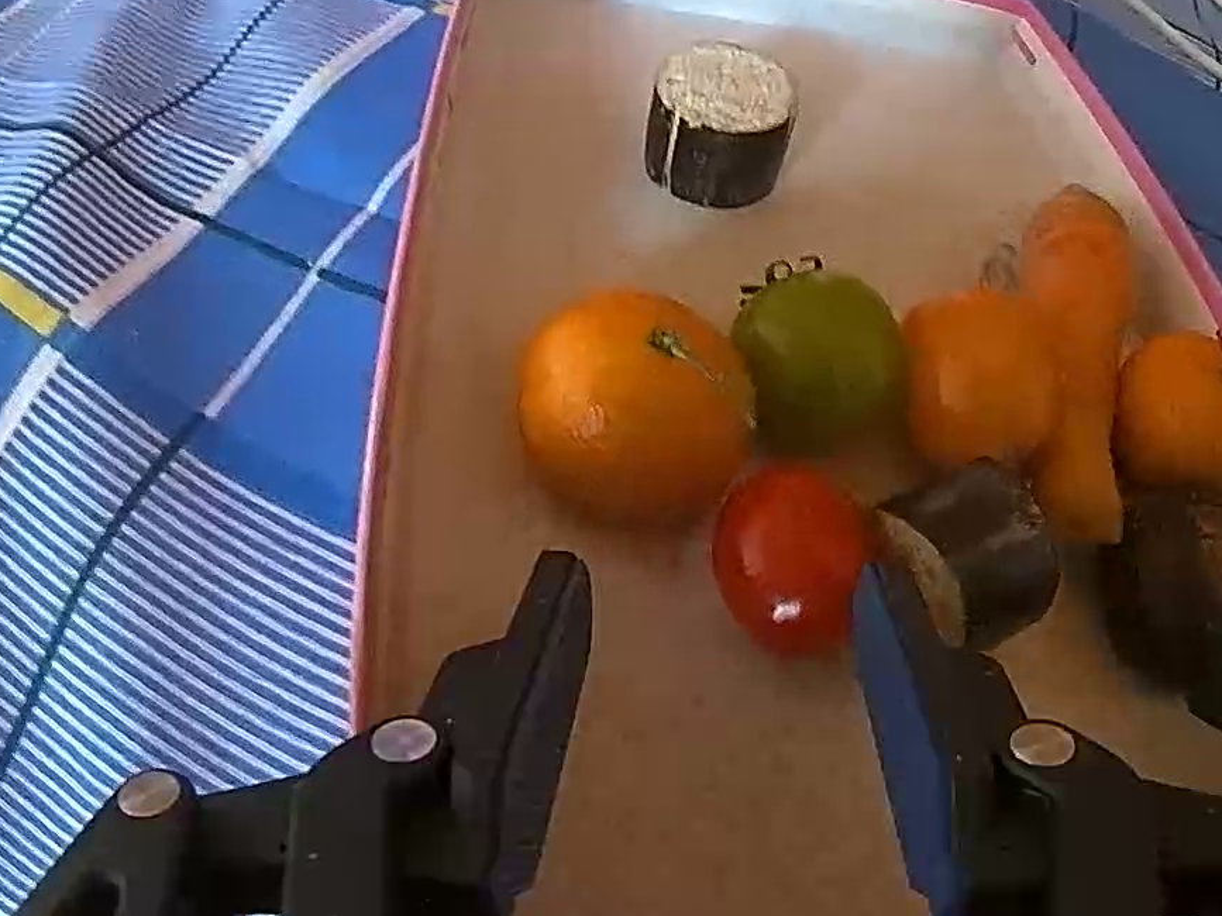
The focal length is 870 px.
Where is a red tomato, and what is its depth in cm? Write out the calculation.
Position in the image: (787, 558)
Endpoints: (757, 646), (823, 472)
Apparent size = √((823 - 757)² + (646 - 472)²) = 186 px
Real size ≈ 3.0 cm
Distance = focal length × real size / apparent size = 870 × 3.0 / 186 = 14.0 cm
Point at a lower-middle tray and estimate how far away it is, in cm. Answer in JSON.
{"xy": [400, 353], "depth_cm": 13.3}
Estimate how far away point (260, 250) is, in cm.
17.3
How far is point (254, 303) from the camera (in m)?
0.164
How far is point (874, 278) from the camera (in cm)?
20.4
